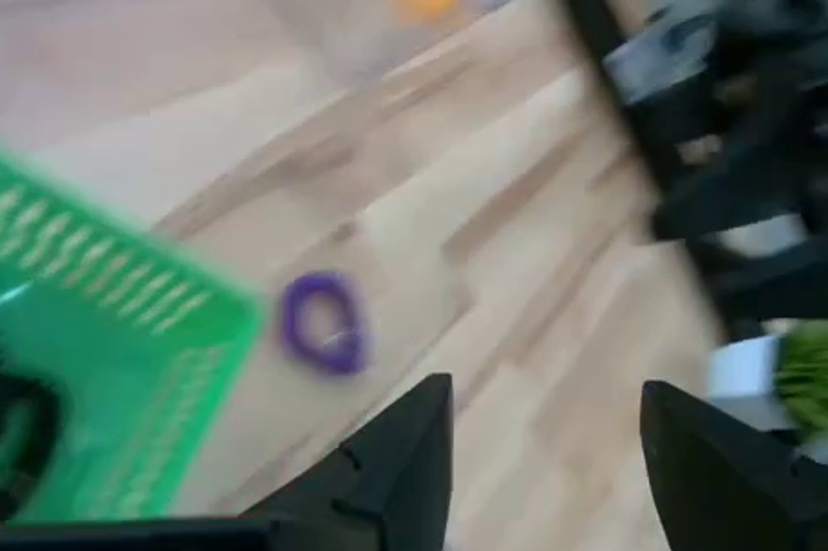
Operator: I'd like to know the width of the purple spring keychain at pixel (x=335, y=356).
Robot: 40 millimetres
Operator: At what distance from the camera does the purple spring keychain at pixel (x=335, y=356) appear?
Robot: 298 millimetres
